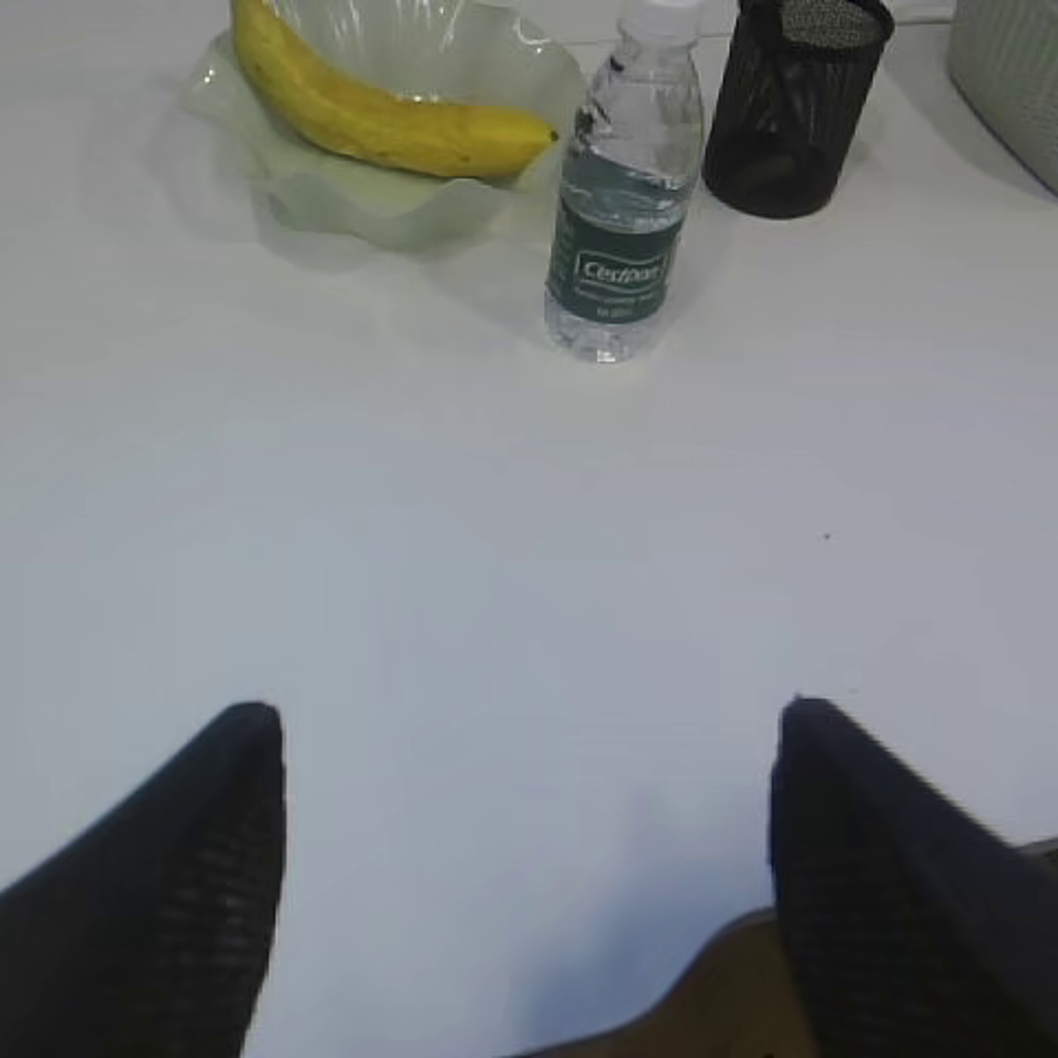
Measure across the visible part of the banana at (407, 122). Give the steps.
Physical span ≈ 17.2 cm
Edges: (233, 48), (521, 171)
Span in the image = √((521 − 233)² + (171 − 48)²) = 313 px
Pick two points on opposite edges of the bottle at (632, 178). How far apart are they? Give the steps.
Physical span ≈ 5.7 cm
Edges: (564, 164), (691, 190)
Span in the image = √((691 − 564)² + (190 − 164)²) = 130 px
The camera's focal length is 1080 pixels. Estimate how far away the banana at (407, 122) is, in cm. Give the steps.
Depth = focal length × physical span / span in the image = 1080 × 17.2 / 313 = 59.3 cm
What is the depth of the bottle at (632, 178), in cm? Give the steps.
Depth = focal length × physical span / span in the image = 1080 × 5.7 / 130 = 47.4 cm
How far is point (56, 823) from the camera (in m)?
0.38
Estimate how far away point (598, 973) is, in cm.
36.1
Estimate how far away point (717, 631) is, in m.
0.45
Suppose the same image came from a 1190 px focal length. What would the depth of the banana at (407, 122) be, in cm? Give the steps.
Depth = focal length × physical span / span in the image = 1190 × 17.2 / 313 = 65.4 cm
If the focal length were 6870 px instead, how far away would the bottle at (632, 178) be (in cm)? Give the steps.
Depth = focal length × physical span / span in the image = 6870 × 5.7 / 130 = 301.2 cm
